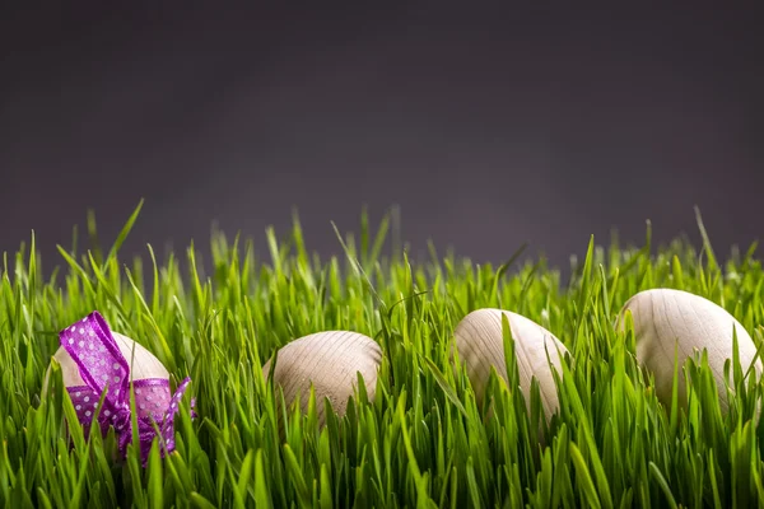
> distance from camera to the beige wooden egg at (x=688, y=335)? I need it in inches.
about 18.7 inches
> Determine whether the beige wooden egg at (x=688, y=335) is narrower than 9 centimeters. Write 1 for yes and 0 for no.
1
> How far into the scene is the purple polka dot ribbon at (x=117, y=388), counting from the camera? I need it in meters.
about 0.454 meters
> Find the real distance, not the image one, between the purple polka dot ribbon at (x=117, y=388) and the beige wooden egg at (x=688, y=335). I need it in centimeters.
about 20.9 centimeters
